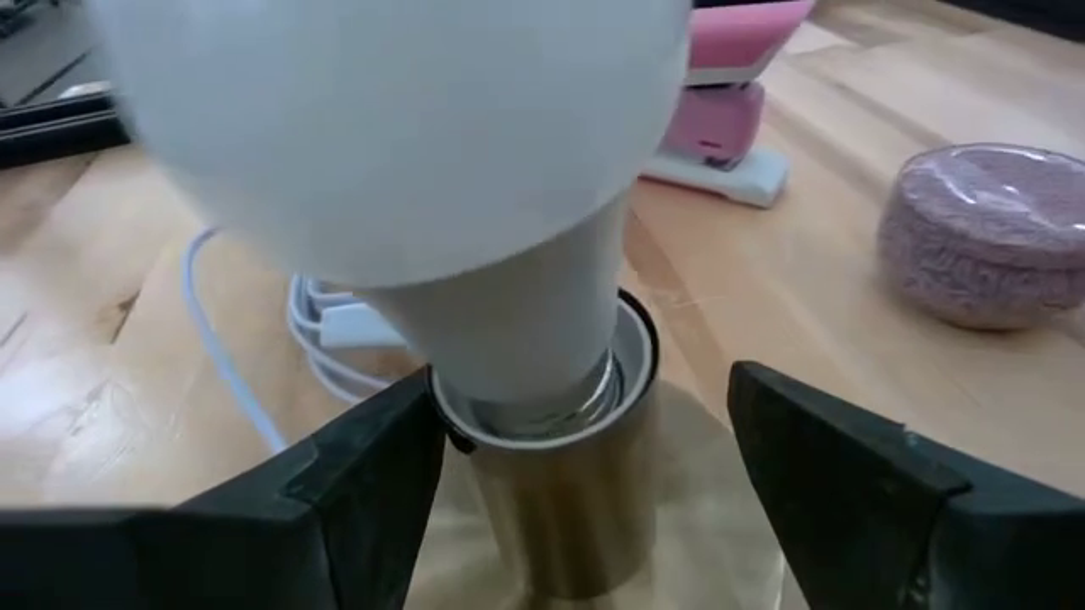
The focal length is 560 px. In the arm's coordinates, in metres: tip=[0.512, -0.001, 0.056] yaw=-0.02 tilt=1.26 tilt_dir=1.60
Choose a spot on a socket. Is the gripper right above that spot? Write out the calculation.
Socket: pixel (568, 483)
Where the gripper would land: (610, 530)
Gap right in the image ~ -0.006 m
Gap up in the image ~ -0.020 m (measured in the arm's xy plane; from this camera angle, the point appears above the landing spot)
Image right, in the arm's axes = (cos(yaw), sin(yaw)) = (cos(-0.02), sin(-0.02)) = (1.000, -0.020)
Image up, in the arm's axes = (-sin(yaw), cos(yaw)) = (0.020, 1.000)
Move = gap right * image right + gap up * image up = -0.006 * (1.000, -0.020) + (-0.020) * (0.020, 1.000) = (-0.006, -0.020) m
New position = tip + move = (0.512, -0.001) + (-0.006, -0.020) = (0.506, -0.021) m
Length of the move = sqrt((-0.006)**2 + (-0.020)**2) = 0.021 m
Lined up (within 0.02 m)? 0.021 >= 0.02, so no
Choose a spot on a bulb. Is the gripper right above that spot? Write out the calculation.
Bulb: pixel (426, 170)
Where the gripper would land: (610, 530)
Gap right in the image ~ -0.011 m
Gap up in the image ~ -0.029 m (measured in the arm's xy plane; from this camera angle, the point appears above the landing spot)
Image right, in the arm's axes = (cos(yaw), sin(yaw)) = (cos(-0.02), sin(-0.02)) = (1.000, -0.020)
Image up, in the arm's axes = (-sin(yaw), cos(yaw)) = (0.020, 1.000)
Move = gap right * image right + gap up * image up = -0.011 * (1.000, -0.020) + (-0.029) * (0.020, 1.000) = (-0.012, -0.029) m
New position = tip + move = (0.512, -0.001) + (-0.012, -0.029) = (0.500, -0.030) m
Length of the move = sqrt((-0.012)**2 + (-0.029)**2) = 0.031 m
Lined up (within 0.02 m)? 0.031 >= 0.02, so no
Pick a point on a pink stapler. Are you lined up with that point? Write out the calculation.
Pink stapler: pixel (721, 119)
Where the gripper would land: (610, 530)
Gap right in the image ~ 0.060 m
Gap up in the image ~ 0.143 m
Image right, in the arm's axes = (cos(yaw), sin(yaw)) = (cos(-0.02), sin(-0.02)) = (1.000, -0.020)
Image up, in the arm's axes = (-sin(yaw), cos(yaw)) = (0.020, 1.000)
Move = gap right * image right + gap up * image up = 0.060 * (1.000, -0.020) + 0.143 * (0.020, 1.000) = (0.063, 0.142) m
New position = tip + move = (0.512, -0.001) + (0.063, 0.142) = (0.575, 0.141) m
Length of the move = sqrt(0.063**2 + 0.142**2) = 0.155 m
Lined up (within 0.02 m)? 0.155 >= 0.02, so no
